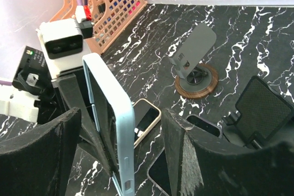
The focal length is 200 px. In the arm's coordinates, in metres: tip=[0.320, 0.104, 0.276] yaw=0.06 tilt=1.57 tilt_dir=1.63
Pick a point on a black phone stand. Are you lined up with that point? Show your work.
Black phone stand: at (263, 109)
Where the gripper would land if lowered straight down: (119, 111)
Error right in the image: about 0.124 m
Error up in the image: about 0.062 m
Image right, in the arm's axes = (cos(yaw), sin(yaw)) = (cos(0.06), sin(0.06)) = (0.998, 0.060)
Image up, in the arm's axes = (-sin(yaw), cos(yaw)) = (-0.060, 0.998)
Move = error right * image right + error up * image up = 0.124 * (0.998, 0.060) + 0.062 * (-0.060, 0.998) = (0.120, 0.069) m
Goal = tip + move = (0.320, 0.104) + (0.120, 0.069) = (0.440, 0.173) m
Distance to move = sqrt(0.120^2 + 0.069^2) = 0.138 m
Lined up (within 0.02 m)? 0.138 >= 0.02, so no
